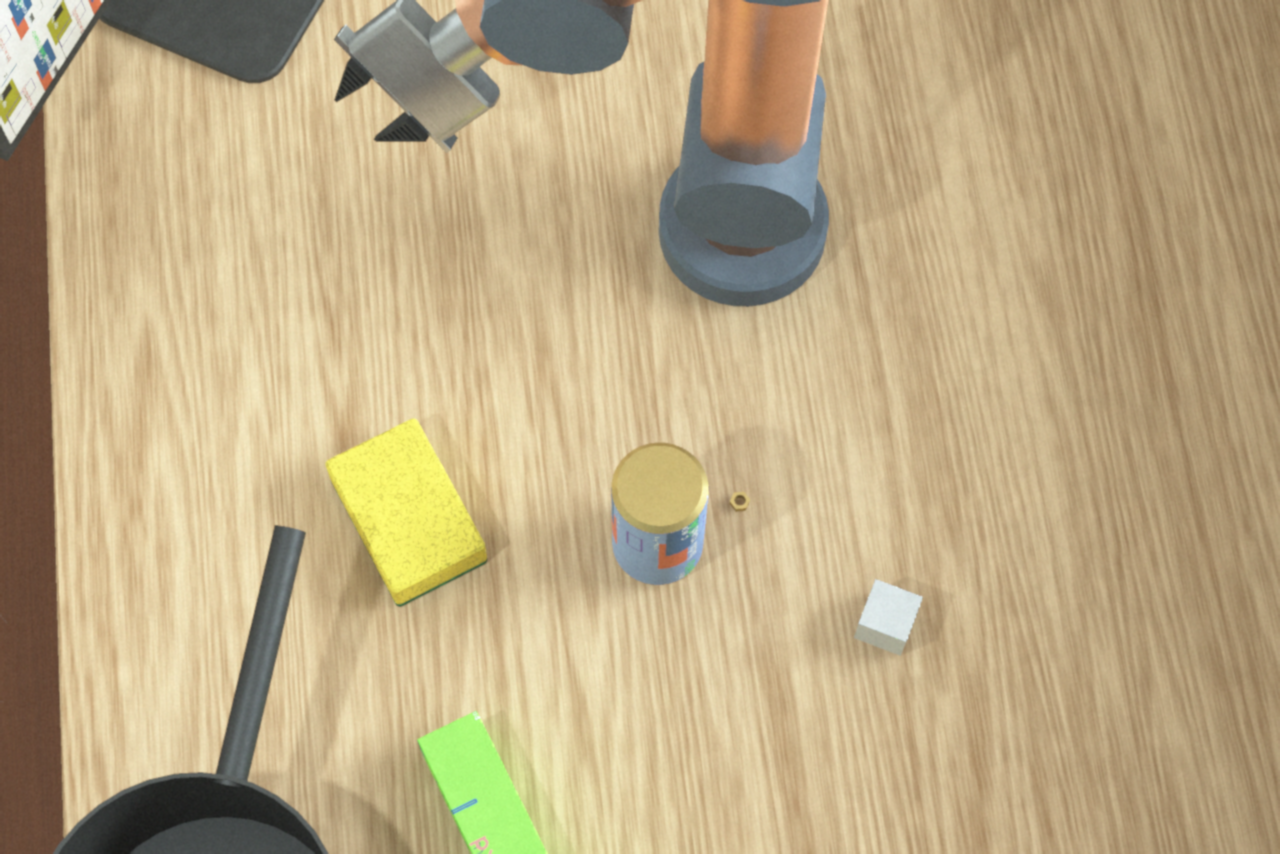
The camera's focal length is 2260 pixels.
Report the point-to-point distance between the sponge at pixel (407, 512) and the nut at pixel (742, 496). It comes to 0.24 meters.
Edge to edge, how wide is the cube at pixel (888, 617)? Maybe 0.03 meters.
Measure the width of the sponge at pixel (407, 512) from the image. The sponge at pixel (407, 512): about 0.07 meters.
For a two-finger grasp, how wide is the can at pixel (658, 513)? Looks like 0.06 meters.
What's the real length of the sponge at pixel (407, 512), longest dimension? 0.12 meters, roughly.
